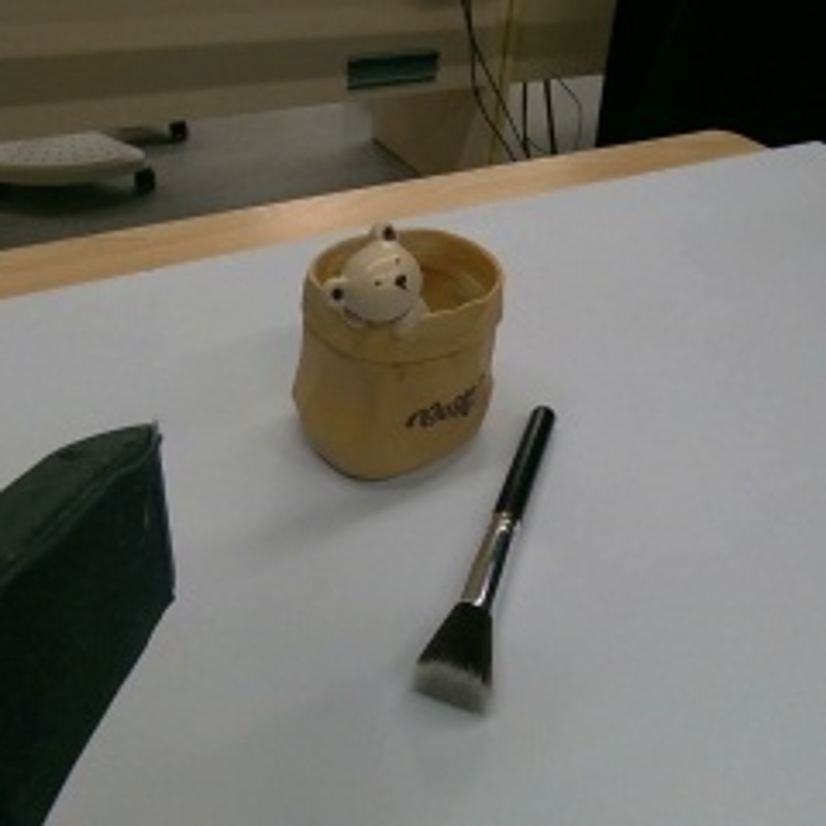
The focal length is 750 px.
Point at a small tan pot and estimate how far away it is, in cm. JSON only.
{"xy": [390, 387], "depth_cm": 27.8}
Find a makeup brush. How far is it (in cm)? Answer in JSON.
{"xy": [452, 669], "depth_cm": 22.9}
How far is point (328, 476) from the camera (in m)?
0.309
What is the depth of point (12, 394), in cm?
33.6
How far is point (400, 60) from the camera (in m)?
1.573
